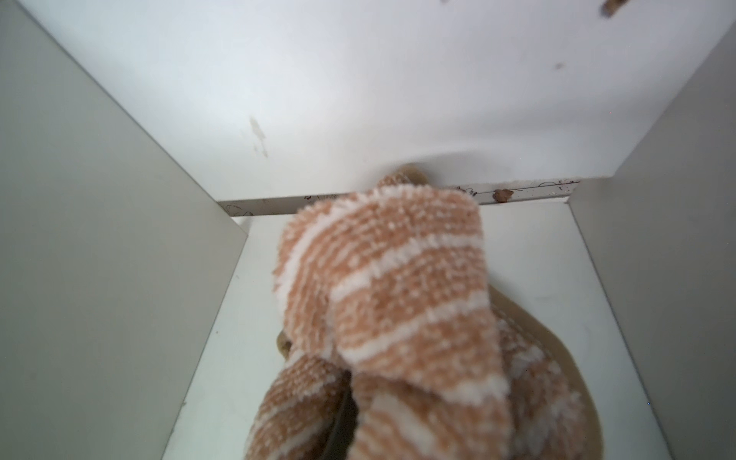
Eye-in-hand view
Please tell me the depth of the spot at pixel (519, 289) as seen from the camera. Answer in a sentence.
The camera sees the spot at pixel (519, 289) at a depth of 111 mm.

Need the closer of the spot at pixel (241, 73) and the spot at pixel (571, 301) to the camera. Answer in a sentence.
Checking the spot at pixel (241, 73) against the spot at pixel (571, 301), the one with less depth is the spot at pixel (241, 73).

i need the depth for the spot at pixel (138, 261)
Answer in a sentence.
From the lens, the spot at pixel (138, 261) is about 93 mm away.

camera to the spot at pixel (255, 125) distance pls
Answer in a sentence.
The spot at pixel (255, 125) has a depth from the camera of 88 mm.

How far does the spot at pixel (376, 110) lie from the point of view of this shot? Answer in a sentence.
The scene depth at the spot at pixel (376, 110) is 80 mm.

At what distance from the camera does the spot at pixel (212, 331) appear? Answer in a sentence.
Looking through the camera, the spot at pixel (212, 331) is about 122 mm away.

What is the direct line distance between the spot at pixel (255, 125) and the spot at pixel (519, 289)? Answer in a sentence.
Measured point to point, the spot at pixel (255, 125) and the spot at pixel (519, 289) are 121 mm apart.

